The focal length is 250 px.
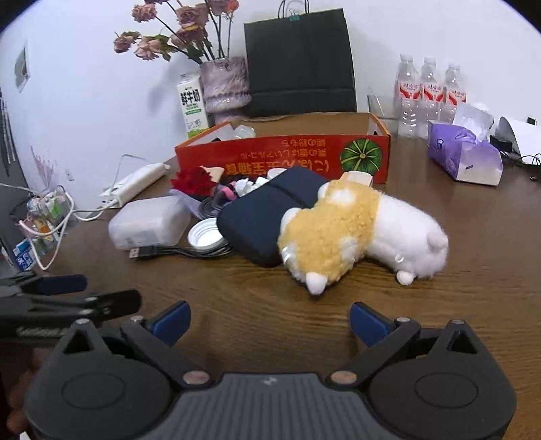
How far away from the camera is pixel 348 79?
438 millimetres

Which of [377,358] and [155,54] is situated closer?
[377,358]

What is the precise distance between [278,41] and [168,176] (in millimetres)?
398

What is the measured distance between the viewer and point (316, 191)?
0.249 metres

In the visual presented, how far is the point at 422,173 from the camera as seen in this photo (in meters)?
0.337

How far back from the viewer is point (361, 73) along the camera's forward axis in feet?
1.642

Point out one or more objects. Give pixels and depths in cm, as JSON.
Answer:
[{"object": "red cardboard box", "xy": [284, 157], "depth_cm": 32.7}, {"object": "dark navy pouch", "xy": [260, 217], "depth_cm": 21.4}, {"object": "brown wooden table", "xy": [473, 271], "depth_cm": 16.8}, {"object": "yellow-and-white plush toy", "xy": [355, 234], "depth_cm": 16.8}]

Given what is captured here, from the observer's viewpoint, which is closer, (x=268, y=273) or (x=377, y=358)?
(x=377, y=358)

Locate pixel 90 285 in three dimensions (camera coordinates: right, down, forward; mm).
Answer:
(-200, 46, 226)

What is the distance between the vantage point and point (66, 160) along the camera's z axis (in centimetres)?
111.1

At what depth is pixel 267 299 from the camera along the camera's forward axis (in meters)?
0.186

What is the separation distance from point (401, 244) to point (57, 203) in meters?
1.823

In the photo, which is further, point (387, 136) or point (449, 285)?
point (387, 136)

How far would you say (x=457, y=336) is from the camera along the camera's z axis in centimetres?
6.9

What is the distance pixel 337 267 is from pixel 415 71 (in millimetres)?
592

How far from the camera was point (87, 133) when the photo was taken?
0.926 meters

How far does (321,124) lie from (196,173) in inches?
12.29

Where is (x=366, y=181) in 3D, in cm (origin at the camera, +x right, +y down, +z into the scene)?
(9.7, -6.3, 23.7)
